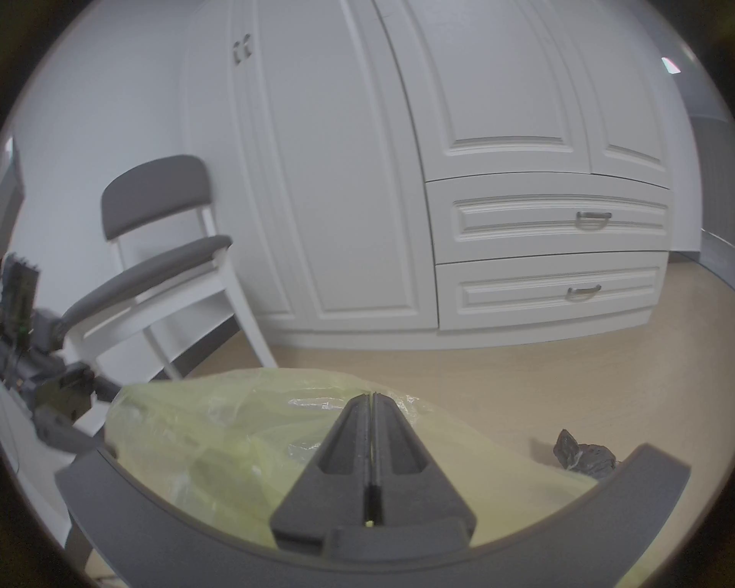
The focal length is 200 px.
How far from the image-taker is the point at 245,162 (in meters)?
0.449

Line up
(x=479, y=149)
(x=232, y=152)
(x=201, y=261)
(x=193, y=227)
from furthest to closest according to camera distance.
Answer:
(x=193, y=227)
(x=232, y=152)
(x=479, y=149)
(x=201, y=261)

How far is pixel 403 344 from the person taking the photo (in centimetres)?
57.9

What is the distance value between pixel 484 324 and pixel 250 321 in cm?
54.6

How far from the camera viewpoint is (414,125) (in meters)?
0.325

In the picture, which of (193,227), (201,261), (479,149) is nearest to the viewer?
(201,261)

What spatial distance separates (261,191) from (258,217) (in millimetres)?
76

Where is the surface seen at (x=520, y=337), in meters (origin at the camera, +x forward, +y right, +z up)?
(0.461, 0.426, -0.119)

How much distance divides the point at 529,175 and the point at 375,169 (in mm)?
328

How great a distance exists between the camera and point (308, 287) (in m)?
0.575

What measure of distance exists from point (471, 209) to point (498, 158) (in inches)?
4.84

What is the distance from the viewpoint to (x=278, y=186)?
460 millimetres

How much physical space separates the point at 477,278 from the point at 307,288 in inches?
18.08

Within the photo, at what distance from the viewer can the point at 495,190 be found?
33.5 cm

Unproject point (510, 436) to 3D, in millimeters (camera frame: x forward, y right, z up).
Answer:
(274, 272, -270)

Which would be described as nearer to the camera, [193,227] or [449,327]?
[449,327]

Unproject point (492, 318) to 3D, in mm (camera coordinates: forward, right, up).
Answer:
(455, 320, -61)

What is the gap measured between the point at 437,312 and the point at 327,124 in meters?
0.530

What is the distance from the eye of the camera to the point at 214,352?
2.587 feet

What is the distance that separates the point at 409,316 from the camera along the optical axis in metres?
0.523

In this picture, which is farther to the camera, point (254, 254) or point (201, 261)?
point (254, 254)

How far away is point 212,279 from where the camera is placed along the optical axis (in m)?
0.294
